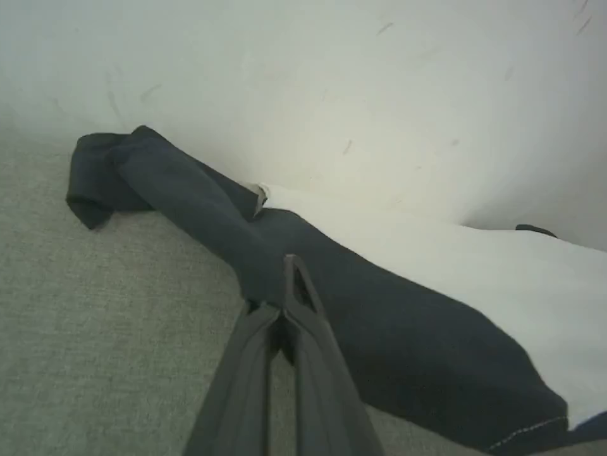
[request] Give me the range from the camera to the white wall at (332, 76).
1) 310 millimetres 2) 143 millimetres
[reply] 1
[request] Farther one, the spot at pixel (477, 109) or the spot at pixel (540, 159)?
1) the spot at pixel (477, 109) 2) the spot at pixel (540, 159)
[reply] 2
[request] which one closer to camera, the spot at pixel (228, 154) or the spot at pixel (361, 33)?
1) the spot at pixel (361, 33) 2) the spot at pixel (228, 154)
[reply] 1
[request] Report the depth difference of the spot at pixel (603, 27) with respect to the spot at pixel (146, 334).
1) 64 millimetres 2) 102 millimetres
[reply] 2
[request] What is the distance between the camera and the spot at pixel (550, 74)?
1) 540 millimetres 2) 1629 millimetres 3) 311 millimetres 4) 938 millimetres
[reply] 3
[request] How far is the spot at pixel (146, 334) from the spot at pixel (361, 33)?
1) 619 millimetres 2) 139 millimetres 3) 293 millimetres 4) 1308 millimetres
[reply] 3
